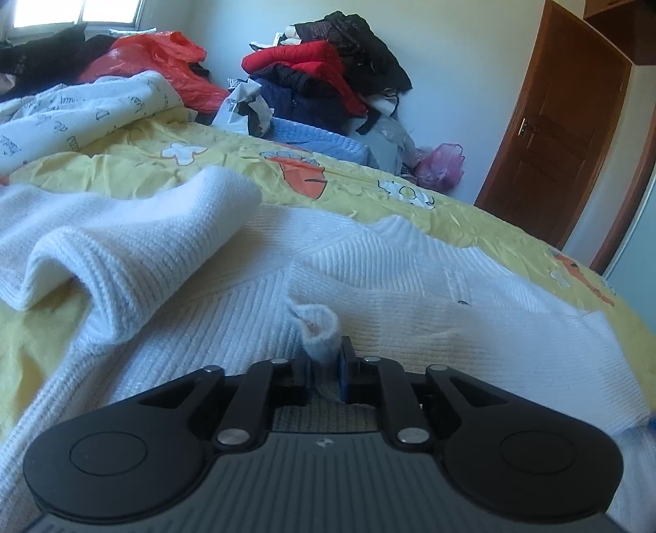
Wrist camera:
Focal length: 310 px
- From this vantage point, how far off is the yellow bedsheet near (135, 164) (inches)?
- It's about 9.9 inches away.
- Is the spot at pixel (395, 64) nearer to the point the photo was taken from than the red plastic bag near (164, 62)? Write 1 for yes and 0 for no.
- 0
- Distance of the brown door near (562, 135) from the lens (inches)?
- Depth: 60.7 inches.
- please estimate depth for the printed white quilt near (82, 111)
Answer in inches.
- Looks like 10.5 inches.
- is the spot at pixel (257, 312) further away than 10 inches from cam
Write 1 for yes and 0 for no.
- 0
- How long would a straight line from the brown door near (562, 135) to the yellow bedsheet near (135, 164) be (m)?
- The distance is about 2.469 meters.
